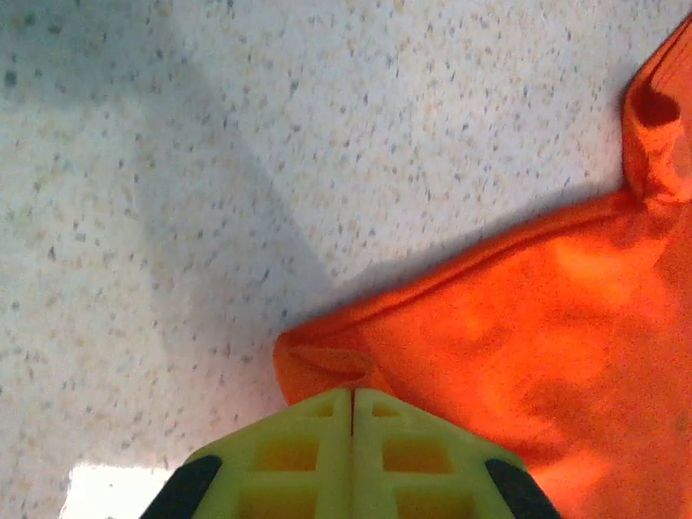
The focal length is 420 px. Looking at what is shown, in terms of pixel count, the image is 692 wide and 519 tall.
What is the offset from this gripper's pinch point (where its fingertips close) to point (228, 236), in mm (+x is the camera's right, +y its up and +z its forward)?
(-49, 43, 78)

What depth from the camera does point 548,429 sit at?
0.270 metres

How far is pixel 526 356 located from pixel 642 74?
19.5 centimetres

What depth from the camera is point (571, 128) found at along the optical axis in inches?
9.79

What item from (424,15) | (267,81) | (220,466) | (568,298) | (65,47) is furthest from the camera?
(568,298)

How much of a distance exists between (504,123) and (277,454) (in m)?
0.211

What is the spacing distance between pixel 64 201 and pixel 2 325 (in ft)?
0.155

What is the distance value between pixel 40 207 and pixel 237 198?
67mm

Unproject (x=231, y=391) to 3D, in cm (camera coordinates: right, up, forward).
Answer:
(-5.0, -5.8, 18.3)

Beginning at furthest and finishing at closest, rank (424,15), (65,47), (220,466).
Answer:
(424,15)
(65,47)
(220,466)

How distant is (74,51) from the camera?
13.9 centimetres

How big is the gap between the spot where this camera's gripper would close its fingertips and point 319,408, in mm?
15

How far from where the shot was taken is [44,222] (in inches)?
5.64

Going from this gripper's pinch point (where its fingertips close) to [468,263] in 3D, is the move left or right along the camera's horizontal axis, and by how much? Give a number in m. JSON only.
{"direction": "right", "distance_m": 0.064}

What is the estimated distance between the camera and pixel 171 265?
0.536 ft

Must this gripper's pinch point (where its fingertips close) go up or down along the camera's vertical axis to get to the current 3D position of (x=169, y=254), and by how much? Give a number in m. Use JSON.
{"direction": "up", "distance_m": 0.036}

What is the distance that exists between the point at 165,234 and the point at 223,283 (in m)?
0.030

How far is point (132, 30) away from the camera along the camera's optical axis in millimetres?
145

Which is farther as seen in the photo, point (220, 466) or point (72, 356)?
point (72, 356)

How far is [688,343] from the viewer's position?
32.4cm

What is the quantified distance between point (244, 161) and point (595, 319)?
0.245m

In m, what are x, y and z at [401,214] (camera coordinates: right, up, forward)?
(0.027, 0.022, 0.206)

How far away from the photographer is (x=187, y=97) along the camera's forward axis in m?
0.156

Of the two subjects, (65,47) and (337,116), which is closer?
(65,47)

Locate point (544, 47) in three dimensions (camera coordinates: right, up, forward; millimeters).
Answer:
(109, 116, 229)

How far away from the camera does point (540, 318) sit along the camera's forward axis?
25.4 centimetres
